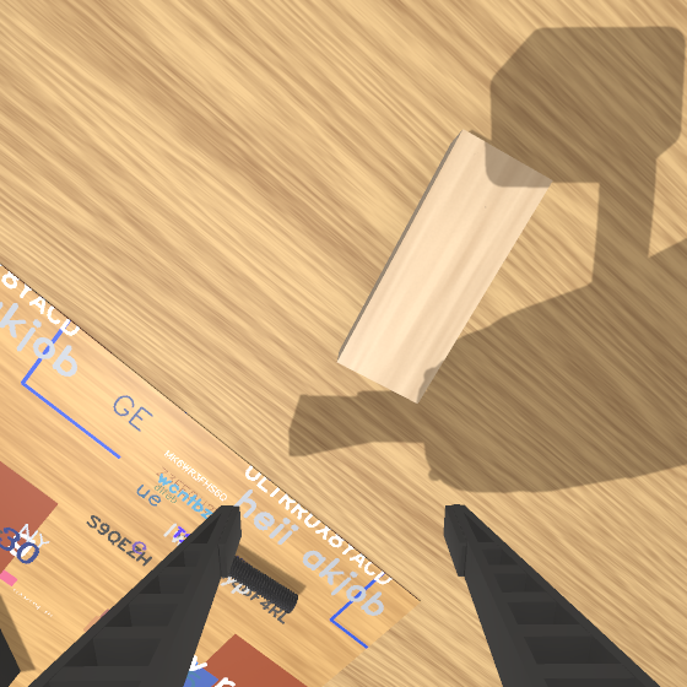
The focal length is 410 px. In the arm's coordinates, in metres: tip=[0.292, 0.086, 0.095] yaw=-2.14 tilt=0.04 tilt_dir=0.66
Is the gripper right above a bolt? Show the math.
Bolt: at (263, 585)
Spot straight below the gripper: (346, 457)
Gap right in the image: about -0.034 m
Gap up in the image: about -0.053 m
Image right, in the arm's axes = (cos(yaw), sin(yaw)) = (cos(-2.14), sin(-2.14)) = (-0.539, -0.842)
Image up, in the arm's axes = (-sin(yaw), cos(yaw)) = (0.842, -0.539)
Move = gap right * image right + gap up * image up = -0.034 * (-0.539, -0.842) + (-0.053) * (0.842, -0.539) = (-0.026, 0.057) m
New position = tip + move = (0.292, 0.086) + (-0.026, 0.057) = (0.266, 0.143) m
Length of the move = sqrt((-0.026)^2 + 0.057^2) = 0.063 m
Lined up (within 0.02 m)? 0.063 >= 0.02, so no
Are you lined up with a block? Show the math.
Block: at (442, 265)
Spot straight below the gripper: (346, 457)
Gap right in the image: about 0.031 m
Gap up in the image: about 0.077 m
Image right, in the arm's axes = (cos(yaw), sin(yaw)) = (cos(-2.14), sin(-2.14)) = (-0.539, -0.842)
Image up, in the arm's axes = (-sin(yaw), cos(yaw)) = (0.842, -0.539)
Move = gap right * image right + gap up * image up = 0.031 * (-0.539, -0.842) + 0.077 * (0.842, -0.539) = (0.048, -0.068) m
New position = tip + move = (0.292, 0.086) + (0.048, -0.068) = (0.340, 0.018) m
Length of the move = sqrt(0.048^2 + (-0.068)^2) = 0.083 m
Lined up (within 0.02 m)? 0.083 >= 0.02, so no
